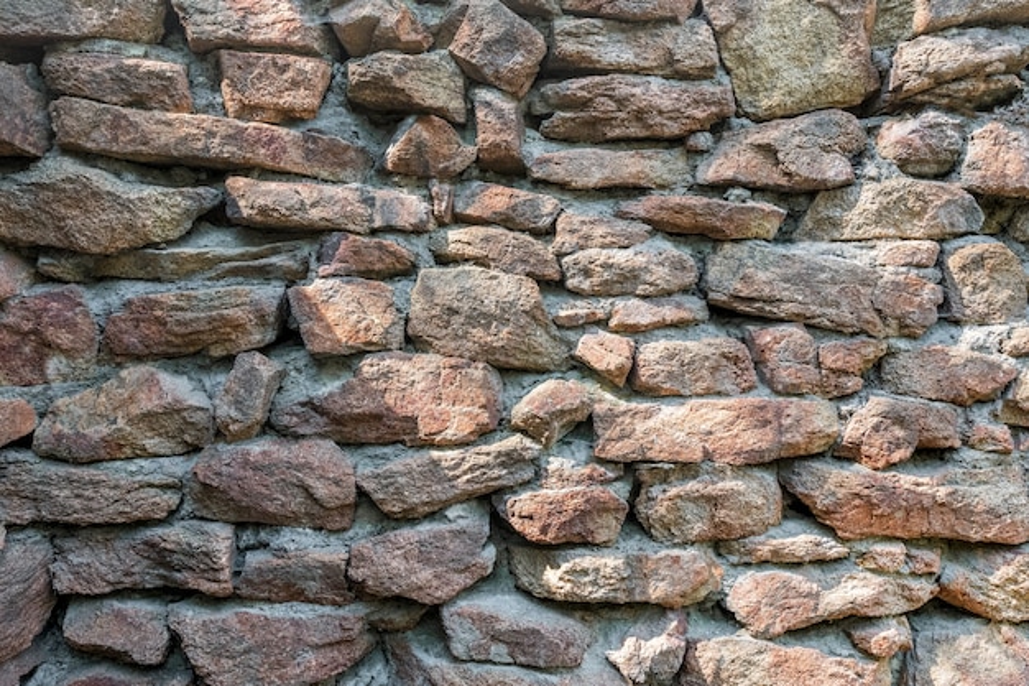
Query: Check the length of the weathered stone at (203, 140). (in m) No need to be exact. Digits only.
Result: 0.5
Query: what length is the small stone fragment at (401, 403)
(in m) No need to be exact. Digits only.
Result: 0.4
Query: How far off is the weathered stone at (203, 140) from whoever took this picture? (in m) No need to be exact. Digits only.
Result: 1.3
